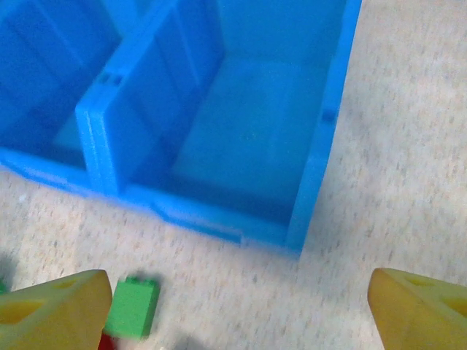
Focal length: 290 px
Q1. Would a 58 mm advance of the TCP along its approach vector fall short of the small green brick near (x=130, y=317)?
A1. Yes

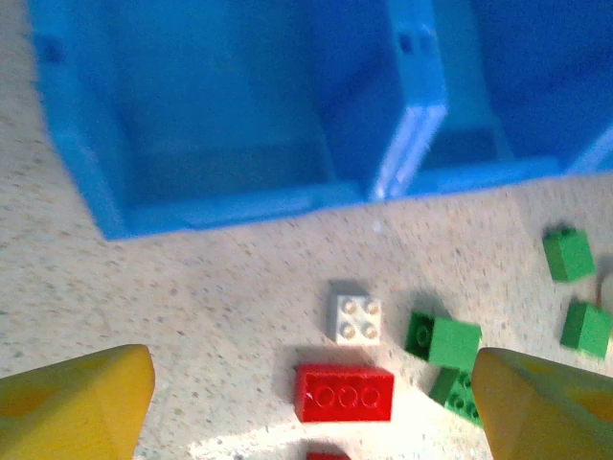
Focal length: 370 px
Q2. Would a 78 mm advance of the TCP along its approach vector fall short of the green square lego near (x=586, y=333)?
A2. Yes

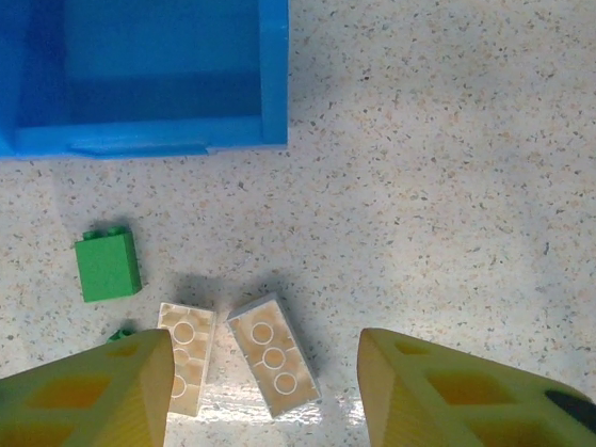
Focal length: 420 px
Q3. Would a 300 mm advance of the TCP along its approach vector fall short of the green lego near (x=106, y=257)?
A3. No

